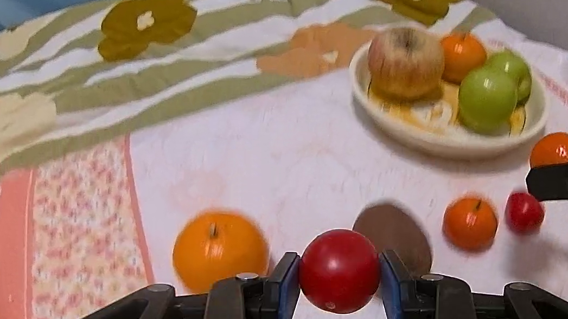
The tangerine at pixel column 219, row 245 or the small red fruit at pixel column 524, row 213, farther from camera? small red fruit
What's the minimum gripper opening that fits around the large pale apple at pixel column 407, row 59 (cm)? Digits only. 7.1
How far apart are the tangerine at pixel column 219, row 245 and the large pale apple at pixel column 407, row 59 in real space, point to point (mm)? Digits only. 228
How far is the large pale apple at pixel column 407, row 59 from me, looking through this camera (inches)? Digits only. 13.7
